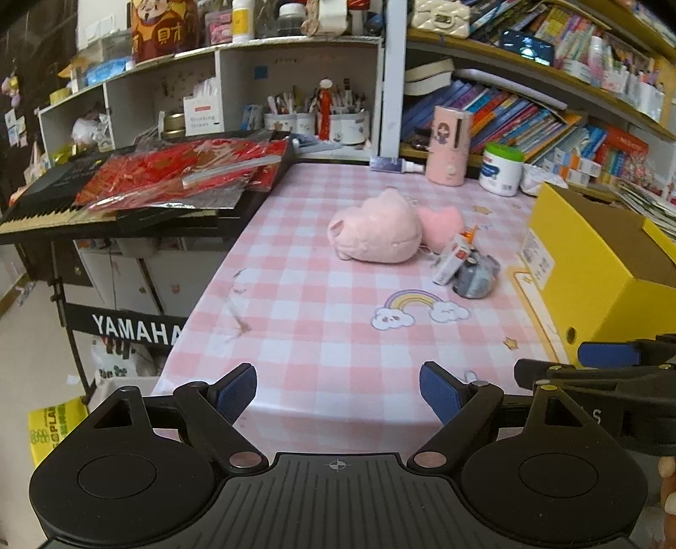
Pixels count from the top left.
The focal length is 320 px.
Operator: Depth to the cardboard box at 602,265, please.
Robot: Estimated at 22 centimetres.
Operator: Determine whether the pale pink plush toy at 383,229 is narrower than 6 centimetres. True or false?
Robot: false
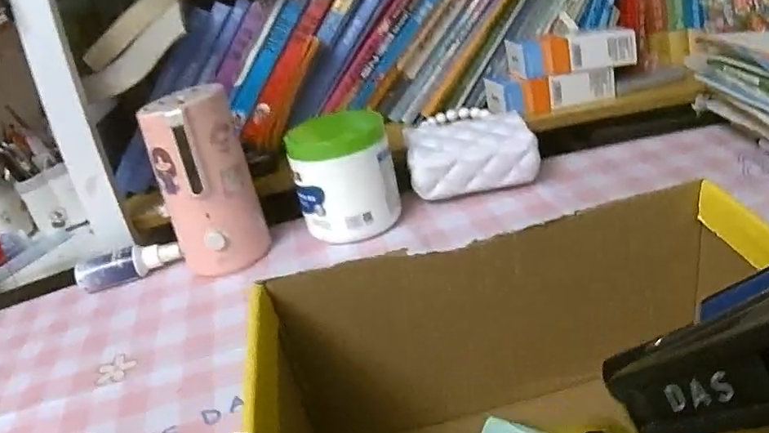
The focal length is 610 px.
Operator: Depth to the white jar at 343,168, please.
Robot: Estimated at 52 centimetres.
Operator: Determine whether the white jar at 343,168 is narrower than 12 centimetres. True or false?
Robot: true
